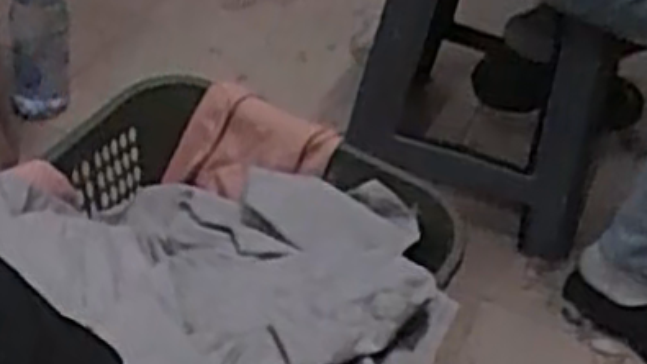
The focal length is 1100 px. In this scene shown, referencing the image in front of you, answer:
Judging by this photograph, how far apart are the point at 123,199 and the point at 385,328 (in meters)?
0.413

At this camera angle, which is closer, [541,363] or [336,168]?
[336,168]

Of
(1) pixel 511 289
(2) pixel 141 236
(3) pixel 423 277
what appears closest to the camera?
(3) pixel 423 277

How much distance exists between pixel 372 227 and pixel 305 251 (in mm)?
91

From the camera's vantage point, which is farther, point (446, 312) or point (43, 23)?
point (43, 23)

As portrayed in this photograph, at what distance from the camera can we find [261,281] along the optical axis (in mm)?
1048

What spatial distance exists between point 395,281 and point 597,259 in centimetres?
49.0

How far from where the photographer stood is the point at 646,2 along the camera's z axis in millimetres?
1188

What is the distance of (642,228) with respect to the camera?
1337mm

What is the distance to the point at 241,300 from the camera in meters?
1.007

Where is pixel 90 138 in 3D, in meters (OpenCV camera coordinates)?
(-0.273, -0.051, 1.290)

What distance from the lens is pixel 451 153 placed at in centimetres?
153.1

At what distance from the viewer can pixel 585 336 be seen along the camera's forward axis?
142.8cm

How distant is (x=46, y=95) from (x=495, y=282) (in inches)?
28.12

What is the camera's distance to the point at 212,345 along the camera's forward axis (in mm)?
937

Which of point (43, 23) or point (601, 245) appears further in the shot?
point (43, 23)

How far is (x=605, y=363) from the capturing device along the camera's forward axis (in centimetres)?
140.9

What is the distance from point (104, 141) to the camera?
1.288m

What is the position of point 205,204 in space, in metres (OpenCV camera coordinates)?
(-0.129, 0.024, 1.204)

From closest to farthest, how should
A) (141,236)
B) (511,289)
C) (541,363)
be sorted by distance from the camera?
(141,236), (541,363), (511,289)

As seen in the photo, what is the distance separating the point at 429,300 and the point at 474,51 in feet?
2.679

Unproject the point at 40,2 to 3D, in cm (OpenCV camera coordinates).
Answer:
(-40.9, -25.9, 157.8)

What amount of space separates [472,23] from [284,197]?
608mm
